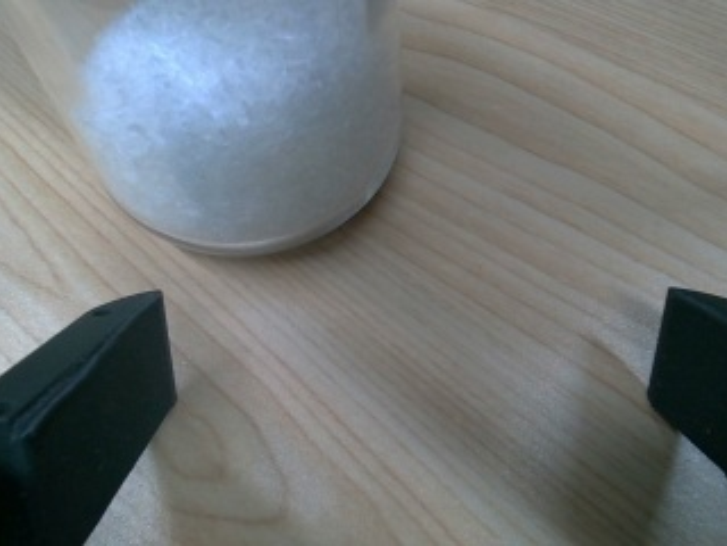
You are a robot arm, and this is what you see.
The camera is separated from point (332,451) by 9.2 centimetres.
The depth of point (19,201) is 11.6 centimetres.
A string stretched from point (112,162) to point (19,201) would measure 4.2 centimetres.
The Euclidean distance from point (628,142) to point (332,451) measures 10.5 centimetres.
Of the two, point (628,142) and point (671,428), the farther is point (628,142).
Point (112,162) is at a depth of 9.2 centimetres.
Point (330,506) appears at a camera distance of 8.8 centimetres.
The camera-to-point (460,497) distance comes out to 8.9 centimetres.
